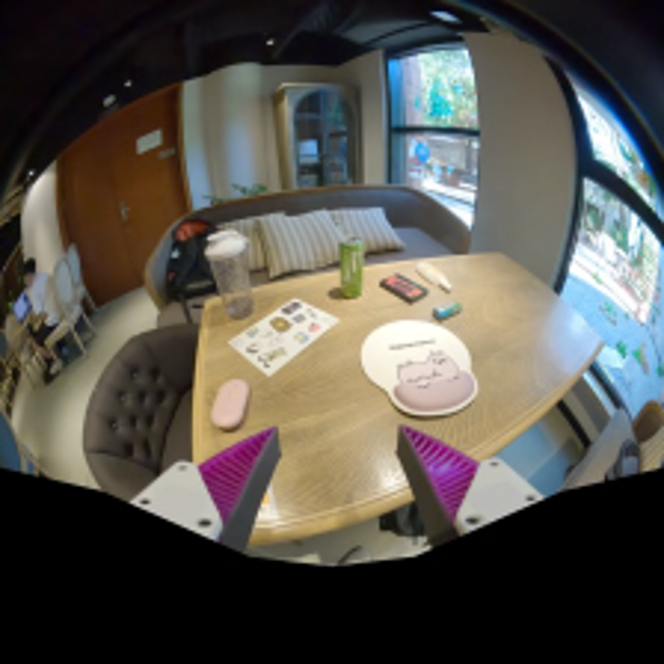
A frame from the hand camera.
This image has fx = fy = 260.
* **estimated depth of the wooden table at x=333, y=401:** 0.43 metres
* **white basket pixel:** not in view
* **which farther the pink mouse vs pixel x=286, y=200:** pixel x=286, y=200
